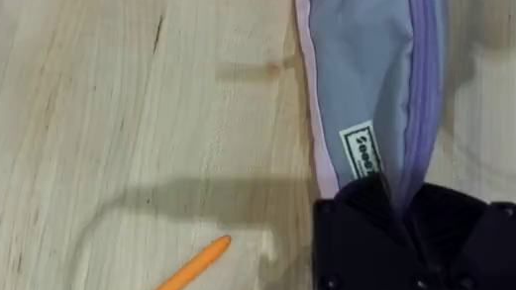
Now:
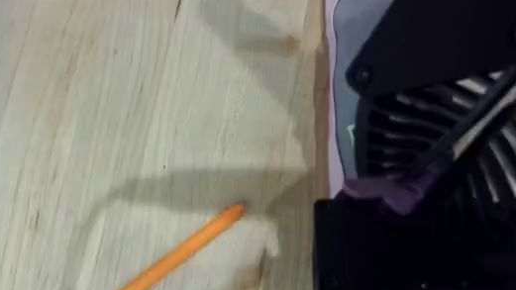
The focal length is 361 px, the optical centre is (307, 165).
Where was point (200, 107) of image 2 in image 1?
[182, 139]
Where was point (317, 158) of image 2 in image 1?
[302, 185]
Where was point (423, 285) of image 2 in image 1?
on the gripper
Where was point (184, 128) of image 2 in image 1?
[167, 161]
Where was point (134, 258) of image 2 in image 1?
out of view
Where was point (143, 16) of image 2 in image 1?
[121, 50]
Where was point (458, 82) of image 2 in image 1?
moved
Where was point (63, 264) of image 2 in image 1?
out of view
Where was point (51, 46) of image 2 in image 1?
[29, 85]
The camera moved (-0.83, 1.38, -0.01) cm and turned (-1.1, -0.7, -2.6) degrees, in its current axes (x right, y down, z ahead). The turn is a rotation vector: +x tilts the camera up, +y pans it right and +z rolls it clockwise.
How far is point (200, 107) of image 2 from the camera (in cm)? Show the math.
Same point in image 1: (182, 139)
Lens distortion: small
Without the rotation = (182, 139) rotated by (1.1, 0.7, 2.6) degrees = (188, 127)
Shift in y = 127 − 107 = 20 px
Pixels from centre = 127 − 165 = -38 px
Depth = (focal length × move down − pixels from centre × move ahead) ÷ shift = (361 × 1.38 − (-38) × (-0.01)) ÷ 20 = (498.18 − 0.38) ÷ 20 = 497.8 ÷ 20 = 24.9 cm
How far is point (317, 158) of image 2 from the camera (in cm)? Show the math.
Same point in image 1: (302, 185)
Lens distortion: small
Without the rotation = (302, 185) rotated by (1.1, 0.7, 2.6) degrees = (306, 178)
Shift in y = 178 − 158 = 20 px
Pixels from centre = 178 − 165 = 13 px
Depth = (focal length × move down − pixels from centre × move ahead) ÷ shift = (361 × 1.38 − 13 × (-0.01)) ÷ 20 = (498.18 − (-0.13)) ÷ 20 = 498.31 ÷ 20 = 24.9 cm
